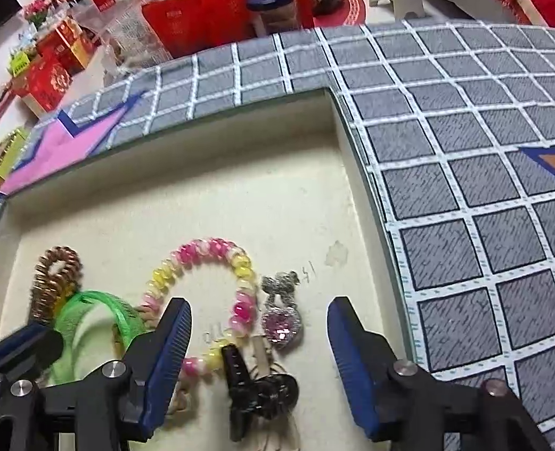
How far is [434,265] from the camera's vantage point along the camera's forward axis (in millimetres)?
145

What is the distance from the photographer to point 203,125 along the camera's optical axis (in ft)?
0.623

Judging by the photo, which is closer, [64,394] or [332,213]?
[64,394]

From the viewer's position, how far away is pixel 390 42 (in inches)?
9.70

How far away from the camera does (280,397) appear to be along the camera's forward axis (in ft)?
0.388

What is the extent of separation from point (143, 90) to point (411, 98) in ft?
0.848

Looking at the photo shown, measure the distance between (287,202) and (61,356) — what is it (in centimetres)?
16.1

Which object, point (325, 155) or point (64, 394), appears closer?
point (64, 394)

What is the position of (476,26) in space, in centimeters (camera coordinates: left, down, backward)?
(-20.1, -19.5, -23.5)

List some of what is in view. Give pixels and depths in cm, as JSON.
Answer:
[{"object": "bow", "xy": [283, 316], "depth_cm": 13.8}, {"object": "grey grid cloth", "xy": [506, 180], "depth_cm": 15.6}, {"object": "cream tray", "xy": [213, 207], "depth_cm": 19.1}]

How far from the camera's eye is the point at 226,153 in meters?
0.203

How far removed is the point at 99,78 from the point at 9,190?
1.890 meters

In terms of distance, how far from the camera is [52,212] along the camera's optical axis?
22.8 centimetres

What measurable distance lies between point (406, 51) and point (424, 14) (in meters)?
1.437

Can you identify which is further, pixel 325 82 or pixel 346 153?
pixel 325 82

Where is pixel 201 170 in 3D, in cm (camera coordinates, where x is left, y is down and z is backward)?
(5.0, -3.6, -20.7)

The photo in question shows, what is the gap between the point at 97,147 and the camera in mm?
274

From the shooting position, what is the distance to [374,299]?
0.471ft
